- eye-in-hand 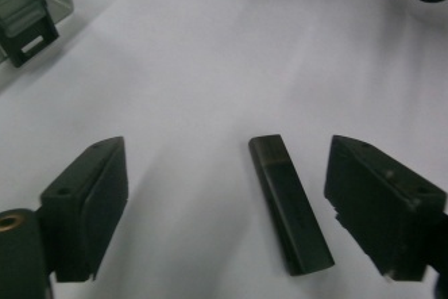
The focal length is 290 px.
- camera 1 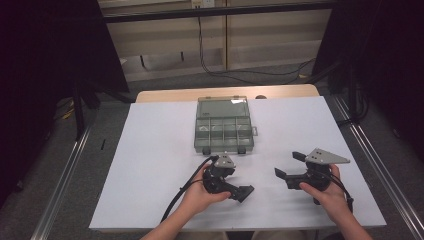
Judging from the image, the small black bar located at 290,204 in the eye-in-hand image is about 6.0 centimeters long.
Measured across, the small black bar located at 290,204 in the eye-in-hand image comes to 1.7 centimeters.
